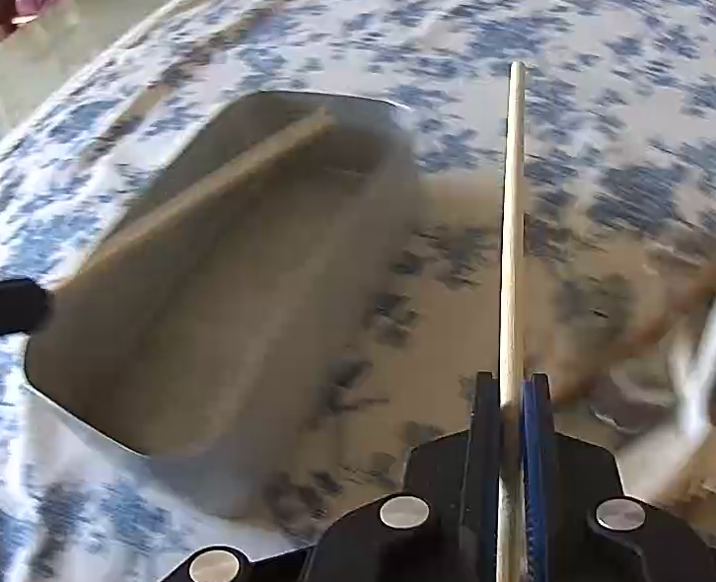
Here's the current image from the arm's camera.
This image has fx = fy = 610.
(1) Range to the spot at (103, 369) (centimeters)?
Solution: 28.8
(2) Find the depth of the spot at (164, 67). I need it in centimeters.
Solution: 52.9
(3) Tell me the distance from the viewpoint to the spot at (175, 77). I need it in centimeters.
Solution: 50.1
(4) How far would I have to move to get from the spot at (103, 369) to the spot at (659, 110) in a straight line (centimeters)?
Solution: 35.9
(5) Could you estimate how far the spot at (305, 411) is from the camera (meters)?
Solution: 0.249
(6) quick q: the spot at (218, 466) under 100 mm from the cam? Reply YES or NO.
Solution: NO
